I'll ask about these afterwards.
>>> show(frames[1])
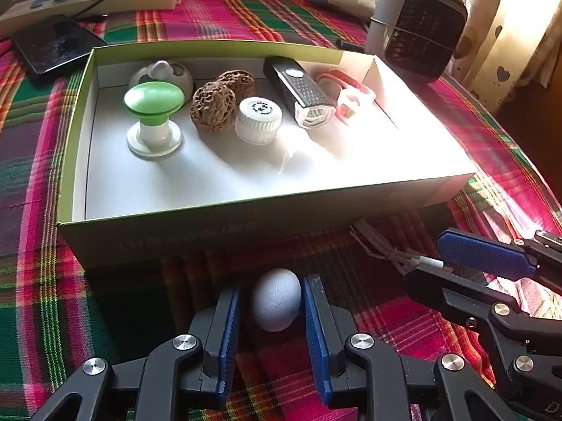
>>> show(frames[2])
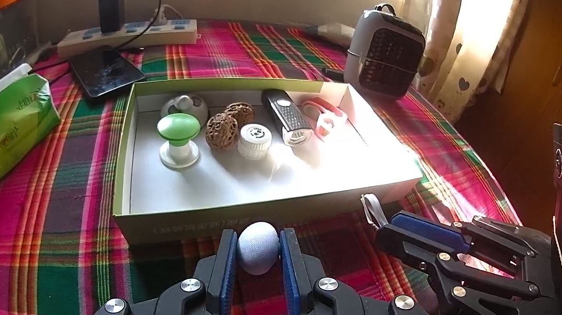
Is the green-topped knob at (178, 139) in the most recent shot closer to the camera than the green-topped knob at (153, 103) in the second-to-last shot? no
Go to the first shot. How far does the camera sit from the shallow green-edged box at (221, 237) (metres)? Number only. 0.126
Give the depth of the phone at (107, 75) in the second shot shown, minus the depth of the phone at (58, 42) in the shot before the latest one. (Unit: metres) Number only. 0.051
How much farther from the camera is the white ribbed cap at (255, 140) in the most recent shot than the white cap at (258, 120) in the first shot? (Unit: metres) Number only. 0.034
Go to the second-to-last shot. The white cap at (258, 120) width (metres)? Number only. 0.027
